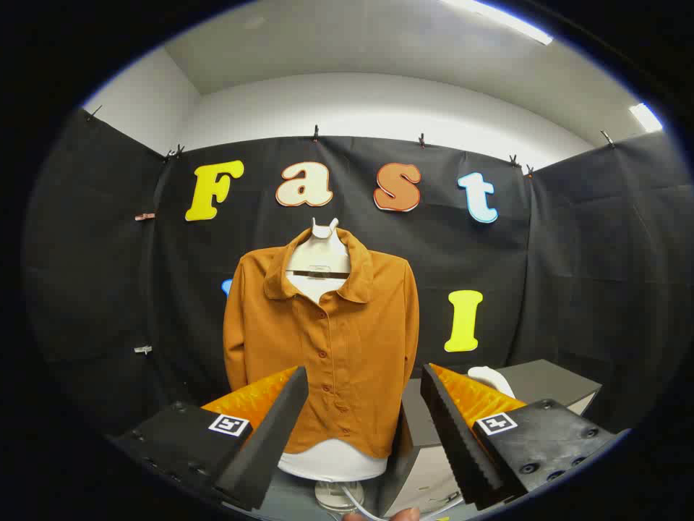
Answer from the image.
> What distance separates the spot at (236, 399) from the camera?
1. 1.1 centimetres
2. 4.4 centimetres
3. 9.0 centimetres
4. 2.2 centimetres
3. 9.0 centimetres
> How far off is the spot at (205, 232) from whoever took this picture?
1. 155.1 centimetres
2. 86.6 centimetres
2. 86.6 centimetres
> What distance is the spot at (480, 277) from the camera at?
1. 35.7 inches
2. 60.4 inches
1. 35.7 inches
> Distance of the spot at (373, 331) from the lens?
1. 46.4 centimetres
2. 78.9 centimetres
1. 46.4 centimetres
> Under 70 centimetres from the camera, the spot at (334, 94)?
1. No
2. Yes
1. No
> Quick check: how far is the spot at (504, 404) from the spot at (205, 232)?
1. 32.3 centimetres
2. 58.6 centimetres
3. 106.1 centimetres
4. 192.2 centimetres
3. 106.1 centimetres
